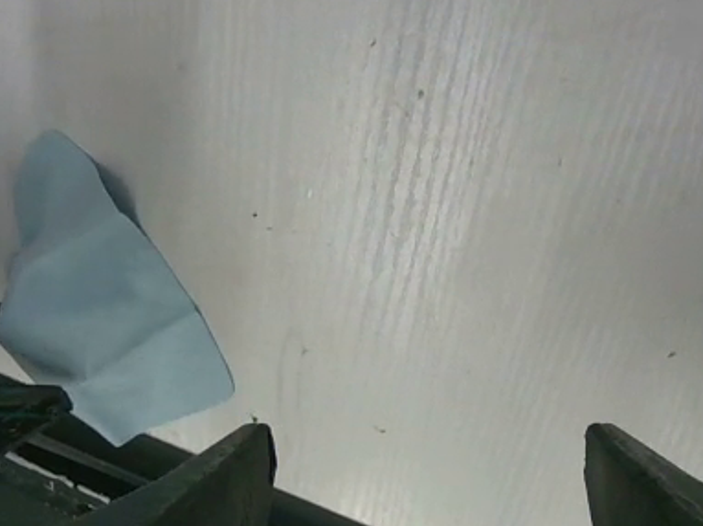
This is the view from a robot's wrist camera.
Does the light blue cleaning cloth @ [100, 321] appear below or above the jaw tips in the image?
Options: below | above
above

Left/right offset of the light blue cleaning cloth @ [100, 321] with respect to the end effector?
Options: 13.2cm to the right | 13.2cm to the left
13.2cm to the left

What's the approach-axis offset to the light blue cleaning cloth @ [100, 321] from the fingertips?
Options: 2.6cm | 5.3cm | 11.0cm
11.0cm

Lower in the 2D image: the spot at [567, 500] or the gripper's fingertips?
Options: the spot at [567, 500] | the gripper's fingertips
the spot at [567, 500]

